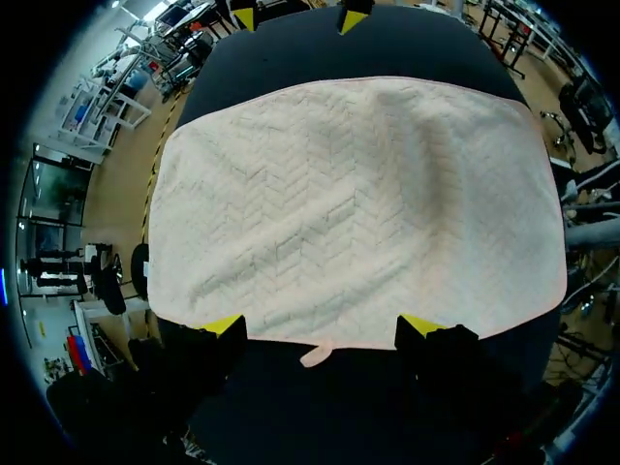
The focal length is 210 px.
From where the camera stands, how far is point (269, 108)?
22.9 centimetres

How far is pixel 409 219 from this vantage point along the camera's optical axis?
0.618 feet

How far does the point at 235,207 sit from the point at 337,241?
0.12 meters

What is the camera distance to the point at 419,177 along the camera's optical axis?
0.615 ft

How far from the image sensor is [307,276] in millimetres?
202

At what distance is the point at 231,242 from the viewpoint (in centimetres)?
22.2

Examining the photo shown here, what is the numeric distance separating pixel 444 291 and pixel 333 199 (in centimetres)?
14.9

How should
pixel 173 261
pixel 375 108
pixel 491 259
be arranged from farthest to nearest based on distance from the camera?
pixel 173 261 → pixel 375 108 → pixel 491 259

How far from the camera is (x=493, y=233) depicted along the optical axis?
16.9 centimetres

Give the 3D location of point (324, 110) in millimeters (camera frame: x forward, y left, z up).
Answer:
(213, -8, 154)

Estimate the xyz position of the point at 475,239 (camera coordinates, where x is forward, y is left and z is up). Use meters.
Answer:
(0.174, -0.169, -0.001)

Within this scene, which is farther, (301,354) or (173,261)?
(173,261)

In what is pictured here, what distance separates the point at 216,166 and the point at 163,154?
6.41 inches

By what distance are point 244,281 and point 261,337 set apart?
0.218ft

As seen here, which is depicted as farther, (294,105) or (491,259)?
(294,105)

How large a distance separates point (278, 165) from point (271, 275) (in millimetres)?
122

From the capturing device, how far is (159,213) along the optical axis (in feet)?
0.84

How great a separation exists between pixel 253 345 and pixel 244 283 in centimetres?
7.8

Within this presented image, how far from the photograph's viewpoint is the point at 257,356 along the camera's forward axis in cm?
21.3

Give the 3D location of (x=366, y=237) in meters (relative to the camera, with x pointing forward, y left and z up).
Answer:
(0.194, -0.047, 0.001)

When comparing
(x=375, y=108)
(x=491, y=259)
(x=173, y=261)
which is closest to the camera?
(x=491, y=259)

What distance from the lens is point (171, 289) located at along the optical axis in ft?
0.79
